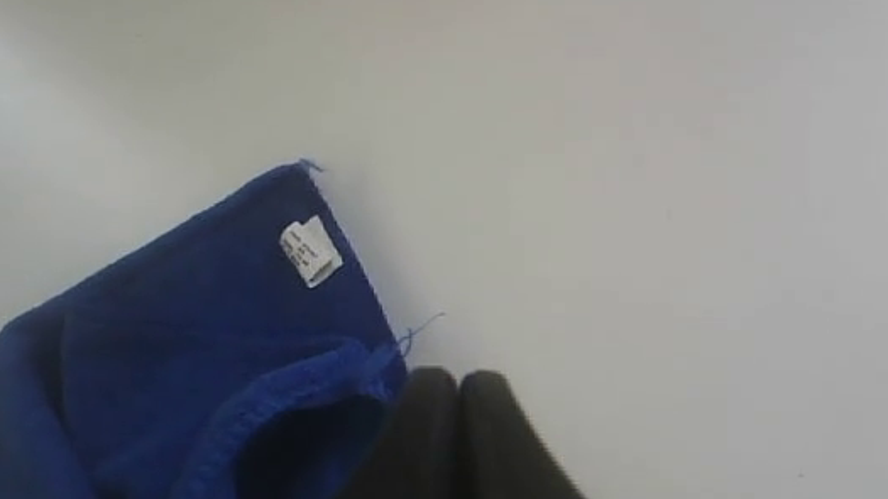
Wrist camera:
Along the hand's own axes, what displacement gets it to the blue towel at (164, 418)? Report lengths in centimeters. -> 11.0 cm to the left; 11.5 cm down; 17.7 cm forward
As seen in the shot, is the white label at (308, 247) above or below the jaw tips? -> above
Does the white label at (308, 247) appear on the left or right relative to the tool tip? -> left
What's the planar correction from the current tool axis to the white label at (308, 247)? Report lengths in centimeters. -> 5.6 cm to the left; 5.8 cm down
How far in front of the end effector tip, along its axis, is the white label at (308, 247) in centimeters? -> 21.1 cm
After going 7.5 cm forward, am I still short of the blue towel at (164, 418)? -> yes
